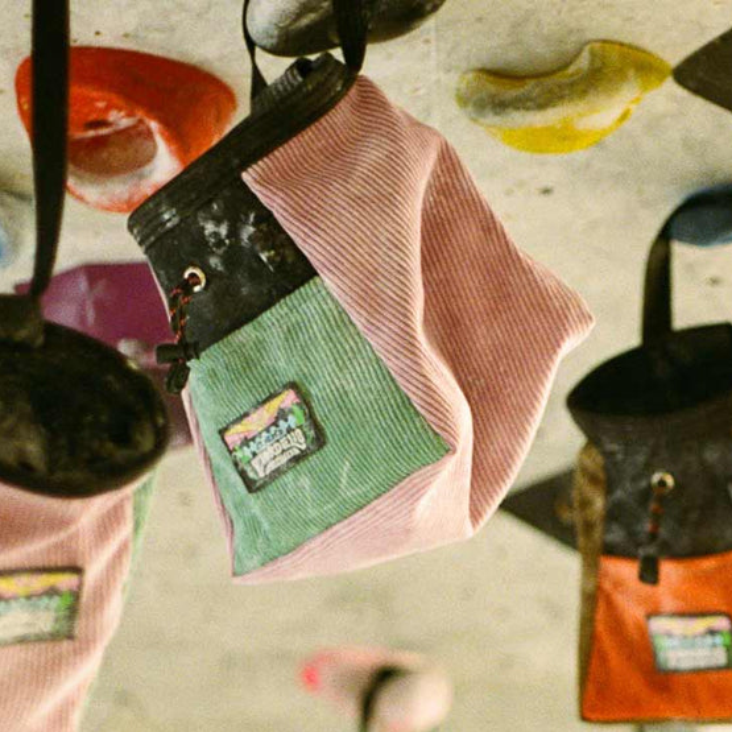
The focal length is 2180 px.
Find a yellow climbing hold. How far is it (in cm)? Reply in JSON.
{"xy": [563, 99], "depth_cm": 124.5}
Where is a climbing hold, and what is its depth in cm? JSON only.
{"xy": [132, 122], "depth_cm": 123.9}
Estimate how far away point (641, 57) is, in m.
1.234
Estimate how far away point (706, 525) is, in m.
1.225
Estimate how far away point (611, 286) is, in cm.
143.5
